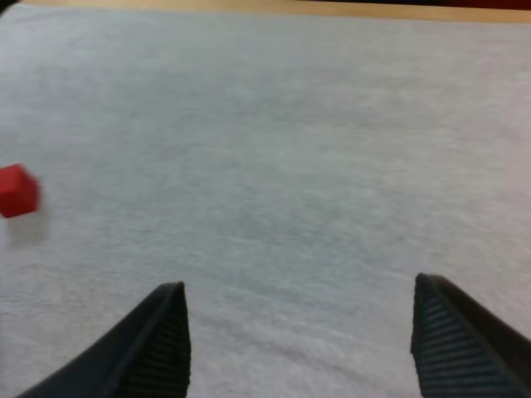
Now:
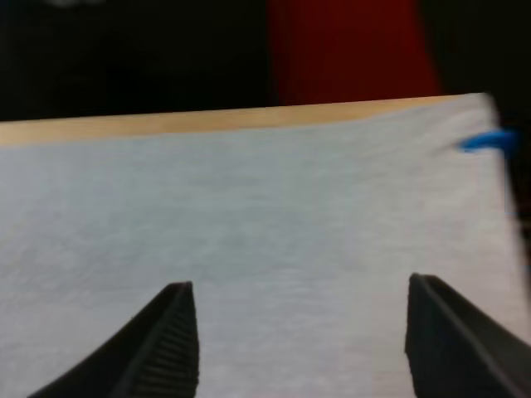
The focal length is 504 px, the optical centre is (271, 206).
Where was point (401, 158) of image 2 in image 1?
out of view
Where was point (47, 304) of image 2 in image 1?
[220, 123]
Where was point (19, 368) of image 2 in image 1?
[192, 161]
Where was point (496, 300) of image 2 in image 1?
out of view
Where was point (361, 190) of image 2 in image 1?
[517, 72]
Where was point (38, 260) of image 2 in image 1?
[218, 93]
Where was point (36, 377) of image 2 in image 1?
[204, 169]
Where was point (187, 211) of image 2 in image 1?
[347, 73]
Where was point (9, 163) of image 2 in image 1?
[205, 25]
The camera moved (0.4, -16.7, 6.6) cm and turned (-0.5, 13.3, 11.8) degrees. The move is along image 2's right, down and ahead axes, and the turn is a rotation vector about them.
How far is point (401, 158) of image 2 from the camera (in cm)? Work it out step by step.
In image 1: out of view, so can't triangulate
Estimated depth ≈ 52.7 cm
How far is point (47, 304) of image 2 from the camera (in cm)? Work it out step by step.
In image 1: (220, 123)
Lens distortion: small
Without the rotation = (220, 123) rotated by (0.5, -13.3, -11.8) degrees = (80, 139)
Disparity in y = 139 - 304 = -165 px
Pixels from centre = 139 - 206 = -67 px
Depth = (focal length * move down - pixels from centre * move ahead) / disparity = (504 * (-16.7) - (-67) * 6.6) / (-165) = (-8416.8 - (-442.2)) / (-165) = -7974.6 / (-165) = 48.3 cm
